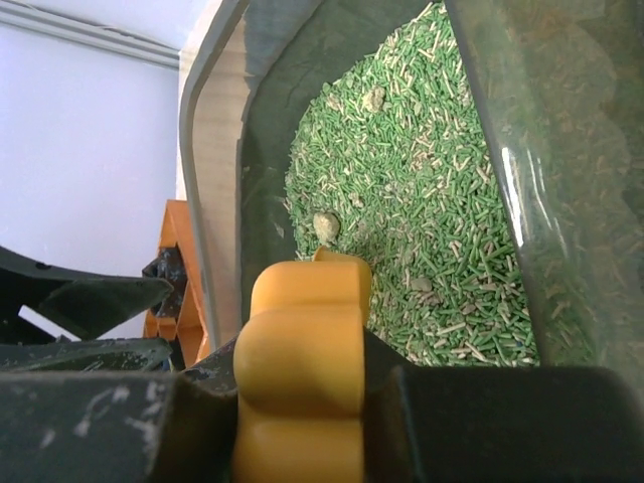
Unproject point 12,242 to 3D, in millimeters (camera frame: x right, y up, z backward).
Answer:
(-519, 5, -653)

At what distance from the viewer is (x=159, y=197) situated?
0.783m

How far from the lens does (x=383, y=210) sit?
24.2cm

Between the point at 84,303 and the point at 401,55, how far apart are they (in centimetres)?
25.5

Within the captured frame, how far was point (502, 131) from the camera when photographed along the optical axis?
0.078 m

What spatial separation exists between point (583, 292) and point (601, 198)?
1.9 cm

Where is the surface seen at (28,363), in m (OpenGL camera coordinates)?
(-0.150, -0.061, -0.199)

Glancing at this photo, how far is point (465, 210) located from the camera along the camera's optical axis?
0.586 ft

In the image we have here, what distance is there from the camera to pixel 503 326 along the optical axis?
15.3 centimetres

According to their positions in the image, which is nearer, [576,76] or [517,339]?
[576,76]

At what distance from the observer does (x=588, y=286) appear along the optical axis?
7.4 cm

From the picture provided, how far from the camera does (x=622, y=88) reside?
0.084m

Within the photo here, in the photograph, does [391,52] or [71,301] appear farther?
[71,301]

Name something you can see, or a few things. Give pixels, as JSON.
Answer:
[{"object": "scoop handle", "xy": [299, 303]}]

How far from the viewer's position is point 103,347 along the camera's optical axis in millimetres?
217

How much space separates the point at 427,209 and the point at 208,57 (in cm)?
13.8

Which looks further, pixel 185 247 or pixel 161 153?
pixel 161 153

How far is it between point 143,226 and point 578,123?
794mm
